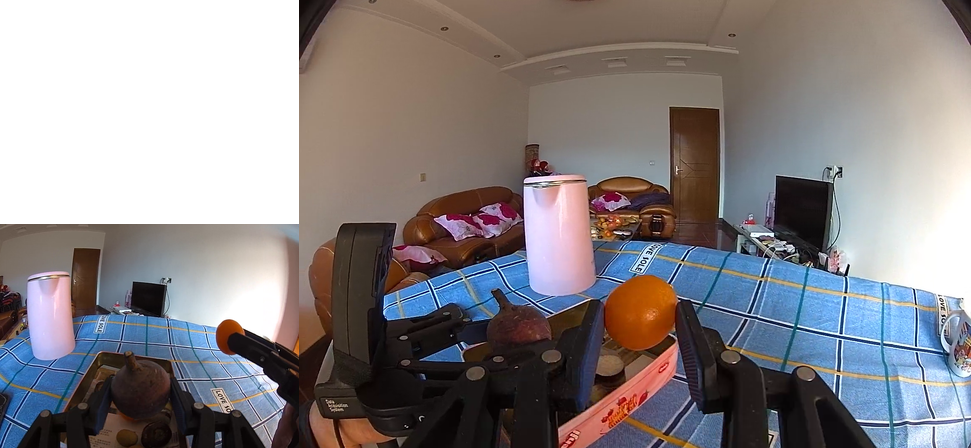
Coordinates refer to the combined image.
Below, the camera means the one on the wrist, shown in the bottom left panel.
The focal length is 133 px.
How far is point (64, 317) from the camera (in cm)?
28.3
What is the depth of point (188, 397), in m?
0.085
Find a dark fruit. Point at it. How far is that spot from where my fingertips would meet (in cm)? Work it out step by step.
Where the fingertips would meet: at (140, 381), depth ≈ 13.1 cm
Dark fruit: at (141, 388), depth ≈ 8.6 cm
Forward = object depth - fingertip depth = 8.6 - 13.1 = -4.5 cm
Right of the fingertips ≈ 0.1 cm
Down from the fingertips ≈ -0.7 cm
Straight-line distance = √(forward² + right² + down²) = √((-4.5)² + 0.1² + (-0.7)²) = 4.6 cm
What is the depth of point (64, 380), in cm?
22.7
